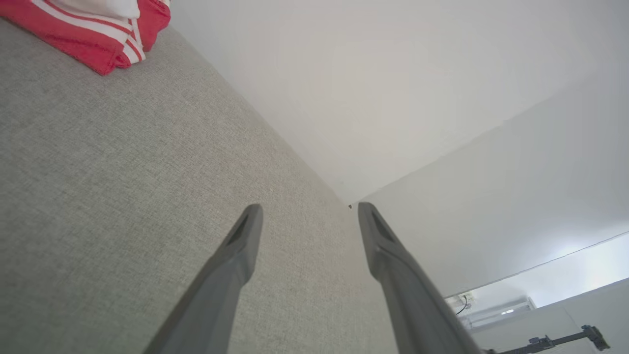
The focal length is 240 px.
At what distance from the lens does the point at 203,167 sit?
21.7 cm

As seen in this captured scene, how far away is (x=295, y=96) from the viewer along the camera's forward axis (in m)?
0.606

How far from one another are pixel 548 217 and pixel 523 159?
0.357 m

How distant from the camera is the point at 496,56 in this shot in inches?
20.61

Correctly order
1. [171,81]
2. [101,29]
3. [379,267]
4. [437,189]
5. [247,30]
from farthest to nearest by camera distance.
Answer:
[437,189] > [247,30] > [171,81] > [101,29] > [379,267]

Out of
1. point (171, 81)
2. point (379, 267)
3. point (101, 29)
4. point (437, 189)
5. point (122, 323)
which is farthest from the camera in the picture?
point (437, 189)

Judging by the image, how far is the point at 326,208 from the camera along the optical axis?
36.1cm

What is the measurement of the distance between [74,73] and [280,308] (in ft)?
0.806

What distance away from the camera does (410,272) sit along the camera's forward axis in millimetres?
67

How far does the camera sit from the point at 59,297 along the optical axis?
11.0cm

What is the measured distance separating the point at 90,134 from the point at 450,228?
1.094 metres

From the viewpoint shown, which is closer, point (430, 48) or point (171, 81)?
point (171, 81)

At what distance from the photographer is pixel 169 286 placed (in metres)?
0.150

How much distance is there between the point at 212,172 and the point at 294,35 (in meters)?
0.421

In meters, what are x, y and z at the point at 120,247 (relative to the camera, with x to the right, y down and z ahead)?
(-0.117, 0.047, 0.139)

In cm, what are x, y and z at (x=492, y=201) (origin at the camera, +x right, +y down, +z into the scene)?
(64.0, 11.8, 85.0)

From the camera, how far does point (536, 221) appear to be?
0.899 m

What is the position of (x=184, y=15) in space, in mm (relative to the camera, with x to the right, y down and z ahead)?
(-270, -318, 481)

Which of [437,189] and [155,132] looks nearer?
[155,132]

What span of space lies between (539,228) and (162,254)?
4.174 feet

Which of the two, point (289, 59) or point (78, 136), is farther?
point (289, 59)

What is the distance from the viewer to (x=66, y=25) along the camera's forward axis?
0.160 meters

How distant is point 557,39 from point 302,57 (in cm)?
56.0
